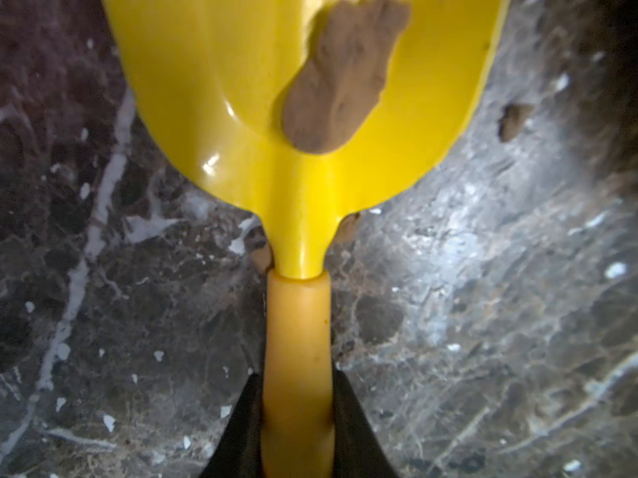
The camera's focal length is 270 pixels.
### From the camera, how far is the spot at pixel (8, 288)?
approximately 9.1 centimeters

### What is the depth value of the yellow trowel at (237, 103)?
approximately 6.2 centimeters

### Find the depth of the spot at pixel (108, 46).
approximately 6.8 centimeters

